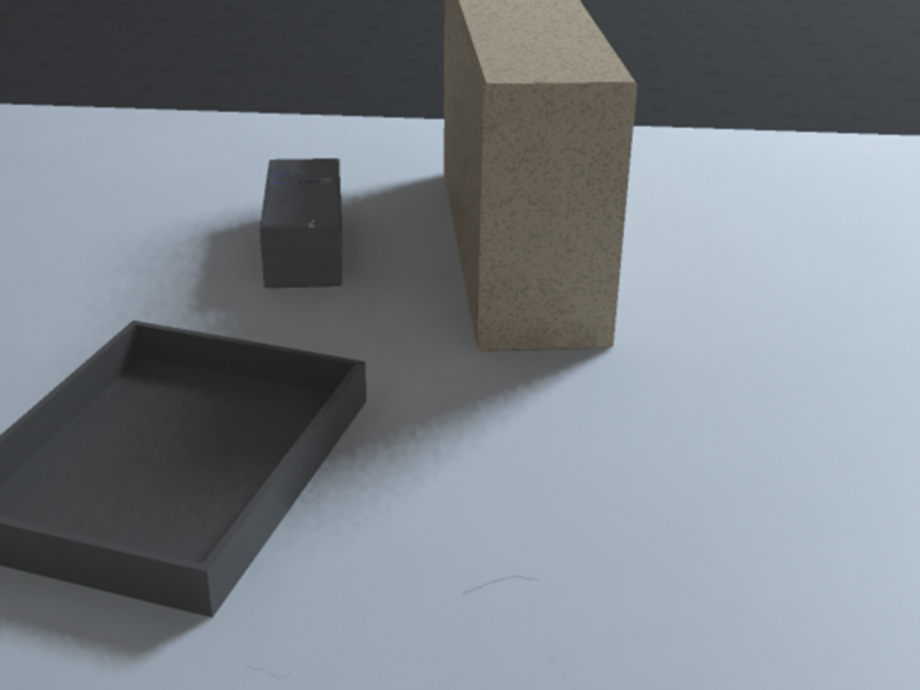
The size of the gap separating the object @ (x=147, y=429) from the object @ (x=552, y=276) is 4 centimeters.
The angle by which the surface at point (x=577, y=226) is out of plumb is 0°.
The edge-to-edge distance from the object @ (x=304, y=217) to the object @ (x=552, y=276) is 4 centimeters.
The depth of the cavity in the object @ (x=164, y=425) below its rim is 1 centimeter.
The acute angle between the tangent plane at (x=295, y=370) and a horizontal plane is 90°.
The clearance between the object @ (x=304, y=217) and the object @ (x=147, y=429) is 5 centimeters.
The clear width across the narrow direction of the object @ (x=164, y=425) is 7 centimeters.
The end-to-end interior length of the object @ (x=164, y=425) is 8 centimeters.
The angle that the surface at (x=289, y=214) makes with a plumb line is 90°.
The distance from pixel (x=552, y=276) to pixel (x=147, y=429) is 12 centimeters.
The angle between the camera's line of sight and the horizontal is 30°.
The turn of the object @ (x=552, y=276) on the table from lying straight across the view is 85°.
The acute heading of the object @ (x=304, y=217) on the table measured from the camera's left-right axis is 85°.
